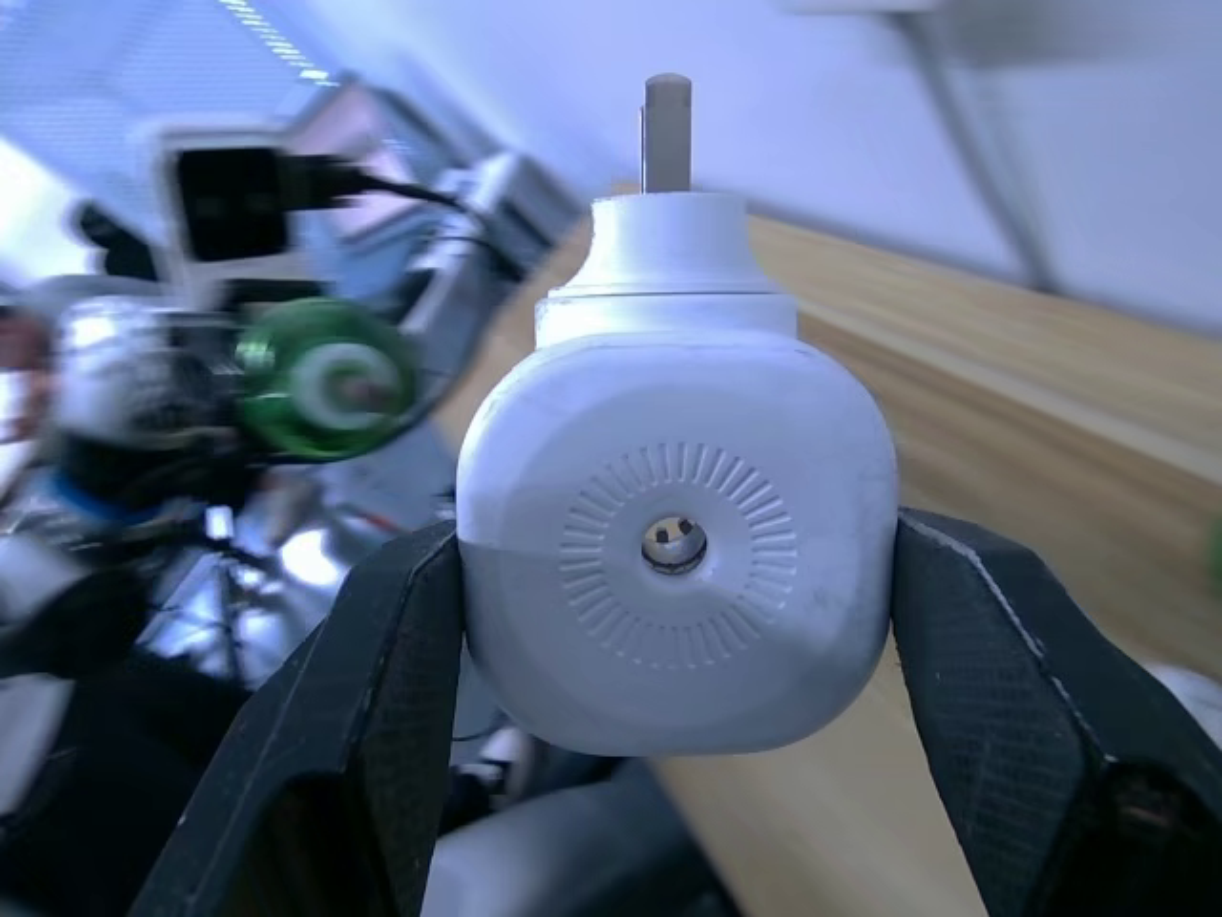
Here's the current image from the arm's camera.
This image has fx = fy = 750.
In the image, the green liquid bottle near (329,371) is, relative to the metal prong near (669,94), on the left.
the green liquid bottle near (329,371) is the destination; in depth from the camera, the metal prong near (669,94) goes farther
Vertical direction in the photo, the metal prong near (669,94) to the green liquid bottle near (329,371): down.
